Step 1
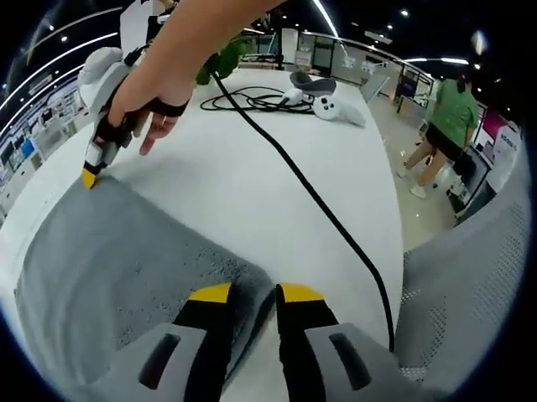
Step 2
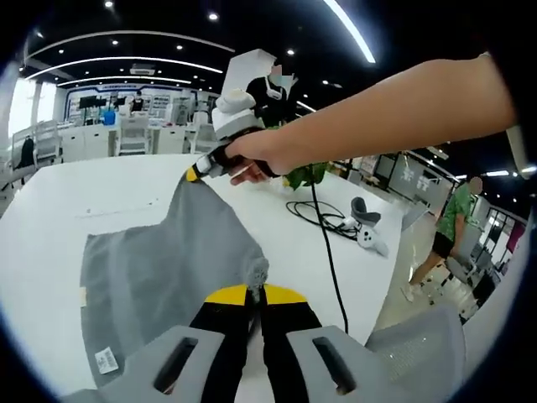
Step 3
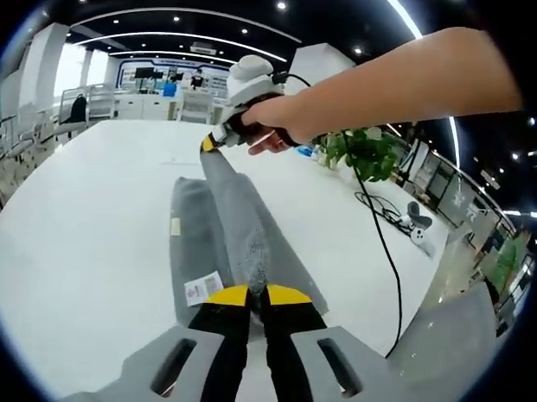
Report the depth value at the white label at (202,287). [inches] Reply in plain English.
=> Along the camera's viewing axis, the white label at (202,287) is 7.6 inches out.
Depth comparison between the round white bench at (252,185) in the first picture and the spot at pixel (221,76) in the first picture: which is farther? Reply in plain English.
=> Of the pair the round white bench at (252,185) in the first picture and the spot at pixel (221,76) in the first picture, the one farther out is the spot at pixel (221,76) in the first picture.
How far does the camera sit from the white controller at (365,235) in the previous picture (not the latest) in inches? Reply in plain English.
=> Along the camera's viewing axis, the white controller at (365,235) in the previous picture (not the latest) is 21.3 inches out.
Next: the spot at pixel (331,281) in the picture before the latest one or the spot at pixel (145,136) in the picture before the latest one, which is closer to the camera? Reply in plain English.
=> Checking the spot at pixel (331,281) in the picture before the latest one against the spot at pixel (145,136) in the picture before the latest one, the one with less depth is the spot at pixel (331,281) in the picture before the latest one.
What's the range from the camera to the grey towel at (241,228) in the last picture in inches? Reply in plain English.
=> Relative to the camera, the grey towel at (241,228) in the last picture sits at a depth of 5.9 inches.
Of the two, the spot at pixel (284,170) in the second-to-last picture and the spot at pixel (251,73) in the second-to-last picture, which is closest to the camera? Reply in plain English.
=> The nearer to the camera, of the spot at pixel (284,170) in the second-to-last picture and the spot at pixel (251,73) in the second-to-last picture, is the spot at pixel (284,170) in the second-to-last picture.
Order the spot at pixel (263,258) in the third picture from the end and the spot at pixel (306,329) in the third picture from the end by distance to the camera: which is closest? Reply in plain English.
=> From the camera's viewpoint, the closer of the spot at pixel (263,258) in the third picture from the end and the spot at pixel (306,329) in the third picture from the end is the spot at pixel (306,329) in the third picture from the end.
